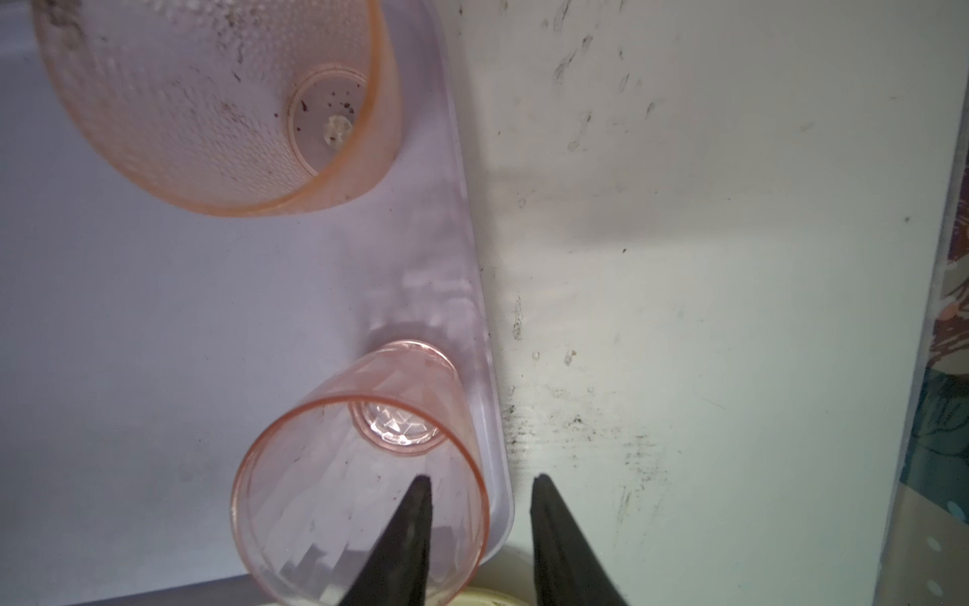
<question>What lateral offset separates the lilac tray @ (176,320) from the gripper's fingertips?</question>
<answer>141 millimeters left</answer>
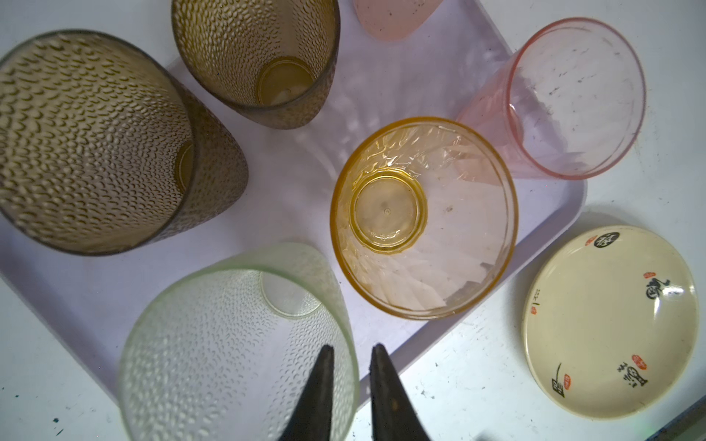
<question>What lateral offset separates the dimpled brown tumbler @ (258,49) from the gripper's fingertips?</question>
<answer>59 millimeters left</answer>
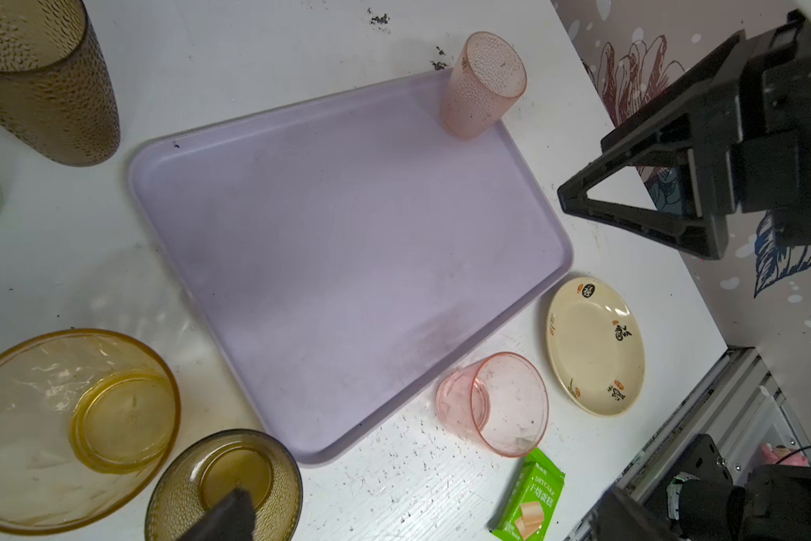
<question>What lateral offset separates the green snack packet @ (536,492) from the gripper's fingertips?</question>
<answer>108 millimeters right</answer>
